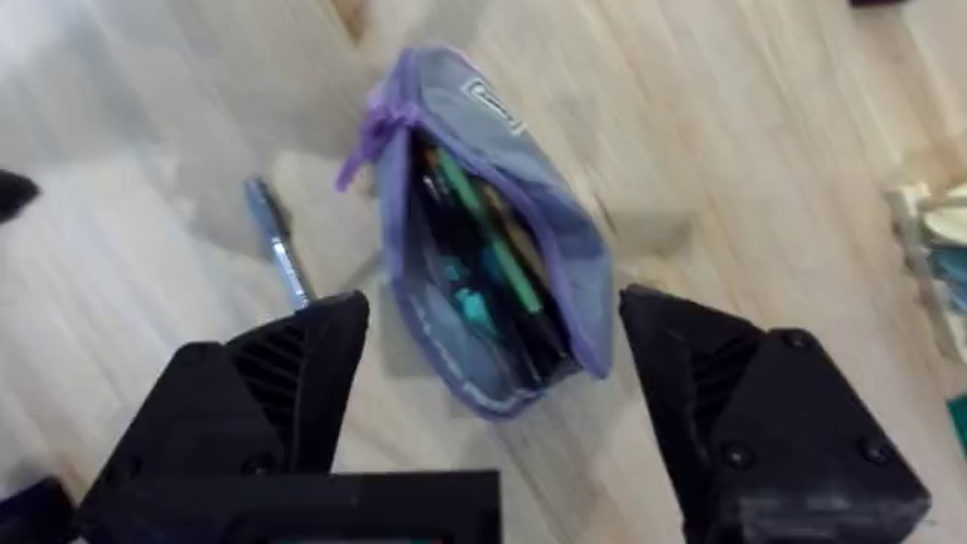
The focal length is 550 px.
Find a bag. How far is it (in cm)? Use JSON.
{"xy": [434, 103], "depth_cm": 27.6}
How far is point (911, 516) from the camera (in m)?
0.100
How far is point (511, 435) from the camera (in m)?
0.380
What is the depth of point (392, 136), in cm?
27.0
